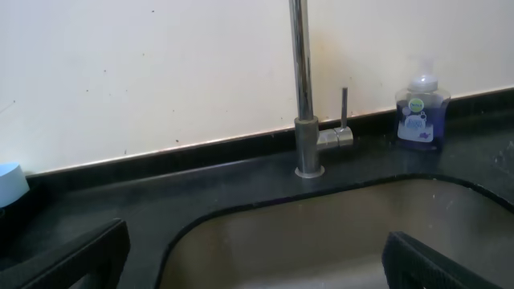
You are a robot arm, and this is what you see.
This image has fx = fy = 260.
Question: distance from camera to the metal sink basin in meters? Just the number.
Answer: 0.429

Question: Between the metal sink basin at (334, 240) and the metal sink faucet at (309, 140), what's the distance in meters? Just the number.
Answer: 0.168

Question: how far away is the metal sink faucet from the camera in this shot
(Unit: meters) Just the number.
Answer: 0.424

